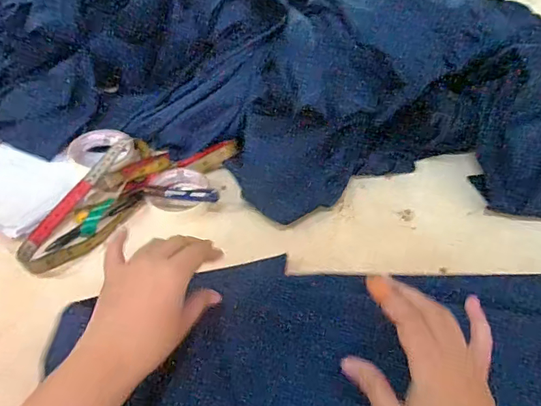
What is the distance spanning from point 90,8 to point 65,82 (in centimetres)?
13.9

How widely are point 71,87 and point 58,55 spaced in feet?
0.211

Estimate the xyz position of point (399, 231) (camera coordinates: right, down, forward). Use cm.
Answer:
(16.1, 3.5, 55.7)

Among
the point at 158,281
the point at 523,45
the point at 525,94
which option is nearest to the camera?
the point at 158,281

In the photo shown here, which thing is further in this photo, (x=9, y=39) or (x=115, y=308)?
(x=9, y=39)

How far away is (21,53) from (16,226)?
338 millimetres

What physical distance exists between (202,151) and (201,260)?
1.016 feet

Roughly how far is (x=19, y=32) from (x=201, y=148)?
37.7cm

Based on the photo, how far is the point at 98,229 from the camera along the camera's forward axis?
1.812ft

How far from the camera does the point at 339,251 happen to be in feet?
1.722

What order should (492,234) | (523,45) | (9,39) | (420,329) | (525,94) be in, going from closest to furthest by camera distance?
(420,329) → (492,234) → (525,94) → (523,45) → (9,39)

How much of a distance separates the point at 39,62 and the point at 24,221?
0.307m

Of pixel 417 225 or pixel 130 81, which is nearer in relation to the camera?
pixel 417 225

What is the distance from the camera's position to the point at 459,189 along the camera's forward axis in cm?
60.1

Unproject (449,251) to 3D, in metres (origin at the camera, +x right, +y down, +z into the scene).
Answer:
(0.212, 0.058, 0.528)

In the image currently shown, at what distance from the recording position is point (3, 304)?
19.27 inches

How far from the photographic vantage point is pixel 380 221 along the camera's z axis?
569 mm

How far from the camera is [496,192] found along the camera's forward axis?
0.591 meters

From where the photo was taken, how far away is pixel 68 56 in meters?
0.723

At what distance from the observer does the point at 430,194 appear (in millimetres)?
597

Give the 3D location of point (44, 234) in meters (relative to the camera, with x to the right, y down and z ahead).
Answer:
(-0.275, 0.039, 0.545)

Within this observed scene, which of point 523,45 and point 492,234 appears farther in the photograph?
point 523,45

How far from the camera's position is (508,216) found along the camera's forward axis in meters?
0.560
